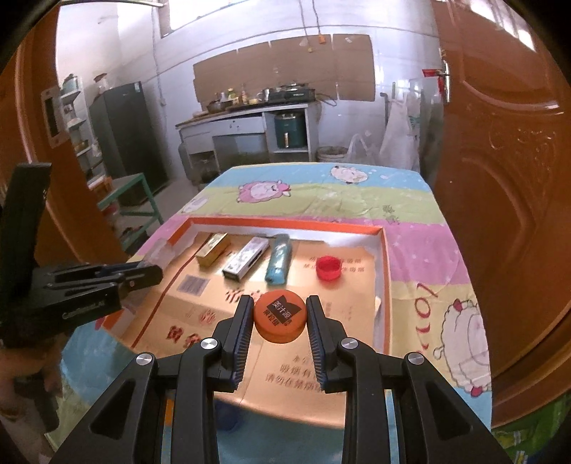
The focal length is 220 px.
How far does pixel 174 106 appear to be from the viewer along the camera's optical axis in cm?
203.4

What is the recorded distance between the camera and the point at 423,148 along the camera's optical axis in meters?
1.159

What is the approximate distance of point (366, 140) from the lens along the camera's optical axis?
3.823ft

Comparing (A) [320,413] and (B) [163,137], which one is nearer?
(A) [320,413]

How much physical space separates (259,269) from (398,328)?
176 millimetres

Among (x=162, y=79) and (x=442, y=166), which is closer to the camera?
(x=442, y=166)

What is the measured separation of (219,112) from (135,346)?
6.043 feet

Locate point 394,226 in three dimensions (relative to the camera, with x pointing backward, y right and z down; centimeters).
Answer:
(-31.3, 17.6, -2.7)

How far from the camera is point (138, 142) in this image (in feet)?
6.700

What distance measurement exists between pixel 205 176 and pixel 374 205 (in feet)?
6.685

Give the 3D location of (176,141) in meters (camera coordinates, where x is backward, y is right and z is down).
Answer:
(-2.331, -1.333, -1.299)

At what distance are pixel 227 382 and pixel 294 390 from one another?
0.124m

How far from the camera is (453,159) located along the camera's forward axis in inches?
23.95

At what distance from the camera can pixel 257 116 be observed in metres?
1.441

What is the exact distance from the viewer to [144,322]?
0.226m

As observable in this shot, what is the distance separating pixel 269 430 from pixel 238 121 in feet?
5.854

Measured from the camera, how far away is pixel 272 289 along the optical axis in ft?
0.800

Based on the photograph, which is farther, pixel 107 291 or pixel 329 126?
pixel 329 126

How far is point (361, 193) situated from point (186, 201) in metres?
2.028

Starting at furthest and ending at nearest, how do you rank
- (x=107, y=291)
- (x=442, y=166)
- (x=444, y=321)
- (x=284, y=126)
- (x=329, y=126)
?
1. (x=329, y=126)
2. (x=284, y=126)
3. (x=442, y=166)
4. (x=444, y=321)
5. (x=107, y=291)

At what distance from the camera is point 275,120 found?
1.542 meters

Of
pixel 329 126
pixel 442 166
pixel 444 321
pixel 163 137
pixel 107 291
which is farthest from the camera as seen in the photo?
pixel 163 137

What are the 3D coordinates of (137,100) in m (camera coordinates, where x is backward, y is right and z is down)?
(-1.792, -1.723, -1.716)
